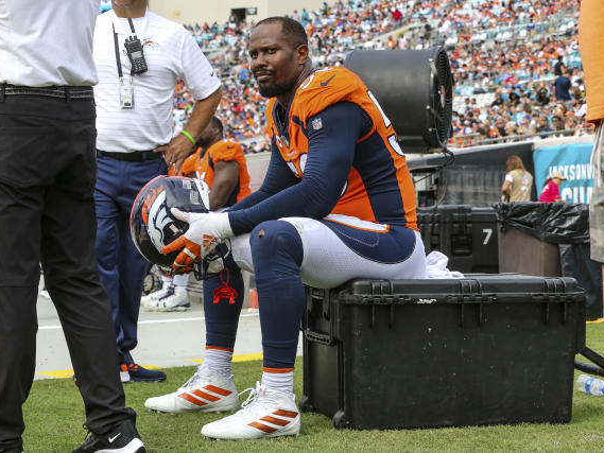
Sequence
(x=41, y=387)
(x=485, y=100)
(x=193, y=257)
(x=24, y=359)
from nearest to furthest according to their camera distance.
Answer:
(x=24, y=359) → (x=193, y=257) → (x=41, y=387) → (x=485, y=100)

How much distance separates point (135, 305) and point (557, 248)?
4.16m

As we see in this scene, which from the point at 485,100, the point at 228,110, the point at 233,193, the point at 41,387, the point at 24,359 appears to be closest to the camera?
the point at 24,359

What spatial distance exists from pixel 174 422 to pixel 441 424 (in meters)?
1.02

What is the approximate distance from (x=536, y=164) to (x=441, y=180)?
4.87 meters

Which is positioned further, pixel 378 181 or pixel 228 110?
pixel 228 110

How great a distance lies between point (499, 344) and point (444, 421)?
354mm

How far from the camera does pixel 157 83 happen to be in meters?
4.42

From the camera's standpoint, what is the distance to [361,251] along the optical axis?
328cm

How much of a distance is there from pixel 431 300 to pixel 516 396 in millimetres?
501

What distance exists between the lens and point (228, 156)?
21.4ft

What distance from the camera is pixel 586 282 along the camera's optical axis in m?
7.38

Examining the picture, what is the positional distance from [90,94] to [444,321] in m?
1.49

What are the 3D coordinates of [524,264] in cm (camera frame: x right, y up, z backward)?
(187, -32, -764)

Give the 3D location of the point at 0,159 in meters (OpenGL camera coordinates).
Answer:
(-0.88, 0.19, -2.67)

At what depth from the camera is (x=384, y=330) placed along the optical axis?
333cm

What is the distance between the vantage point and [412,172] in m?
10.8

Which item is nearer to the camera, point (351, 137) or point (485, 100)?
point (351, 137)

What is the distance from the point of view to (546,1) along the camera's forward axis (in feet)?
108

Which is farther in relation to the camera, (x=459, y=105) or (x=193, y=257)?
(x=459, y=105)

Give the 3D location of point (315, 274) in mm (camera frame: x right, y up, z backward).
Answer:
(50, -172, -3285)

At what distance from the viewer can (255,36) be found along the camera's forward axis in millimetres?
3592

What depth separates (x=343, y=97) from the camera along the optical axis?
3288mm
